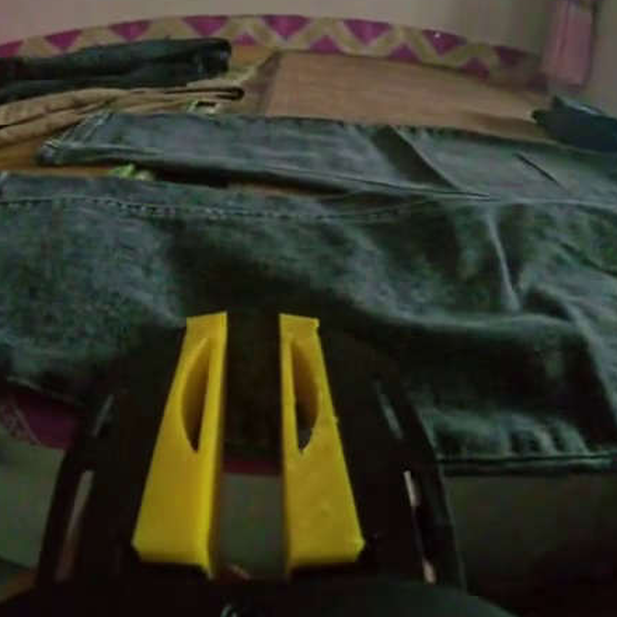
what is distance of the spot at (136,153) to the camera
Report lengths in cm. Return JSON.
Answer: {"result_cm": 39.2}
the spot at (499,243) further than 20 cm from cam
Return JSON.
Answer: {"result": true}
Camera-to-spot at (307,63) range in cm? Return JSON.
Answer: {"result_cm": 129.3}
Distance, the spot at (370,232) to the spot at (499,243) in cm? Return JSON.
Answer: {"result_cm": 11.0}
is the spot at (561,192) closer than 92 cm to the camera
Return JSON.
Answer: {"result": true}
